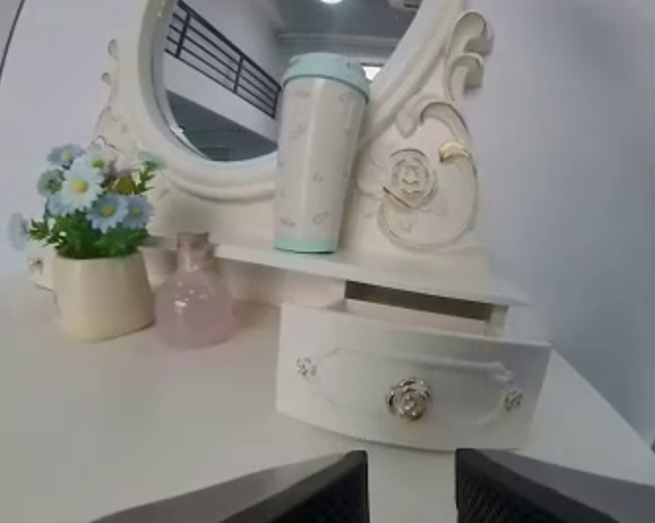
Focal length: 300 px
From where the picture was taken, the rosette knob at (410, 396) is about 149 mm away.
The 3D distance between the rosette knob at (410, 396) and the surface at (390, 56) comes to 398 mm.
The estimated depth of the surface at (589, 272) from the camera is 317 mm.
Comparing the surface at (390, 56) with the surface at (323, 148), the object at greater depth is the surface at (390, 56).
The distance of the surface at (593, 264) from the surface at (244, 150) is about 536 mm.
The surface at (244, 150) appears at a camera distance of 447 mm.
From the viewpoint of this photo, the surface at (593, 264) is 314 mm away.
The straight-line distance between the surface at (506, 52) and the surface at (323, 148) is 302 mm.
